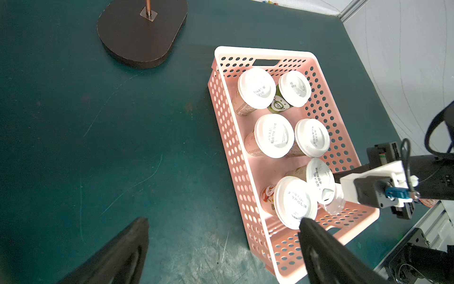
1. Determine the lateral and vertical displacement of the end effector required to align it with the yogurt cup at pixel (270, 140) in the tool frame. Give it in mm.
right 75 millimeters and down 34 millimeters
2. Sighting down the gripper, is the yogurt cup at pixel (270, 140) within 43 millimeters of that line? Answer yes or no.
no
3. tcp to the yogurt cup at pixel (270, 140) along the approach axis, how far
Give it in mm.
around 168 millimeters
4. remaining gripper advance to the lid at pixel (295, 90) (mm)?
around 260 millimeters
